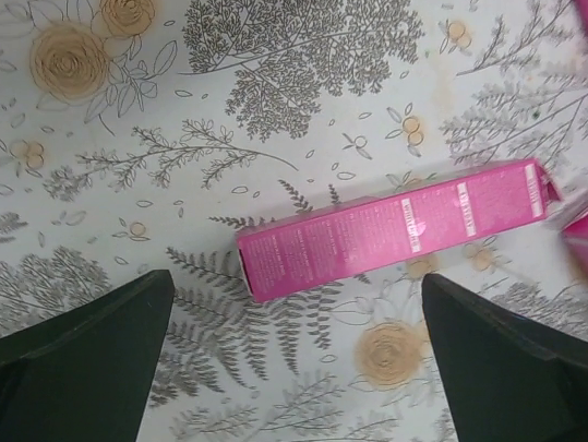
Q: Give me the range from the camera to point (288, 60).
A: Approximately 23.5 cm.
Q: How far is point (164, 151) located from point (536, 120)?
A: Approximately 21.7 cm.
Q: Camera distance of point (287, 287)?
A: Approximately 20.4 cm.
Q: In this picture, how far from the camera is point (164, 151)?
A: Approximately 23.0 cm.
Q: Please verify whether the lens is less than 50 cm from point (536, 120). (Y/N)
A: Y.
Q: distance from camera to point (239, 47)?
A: Approximately 23.2 cm.
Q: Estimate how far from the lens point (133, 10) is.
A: Approximately 22.5 cm.
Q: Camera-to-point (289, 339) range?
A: Approximately 24.3 cm.
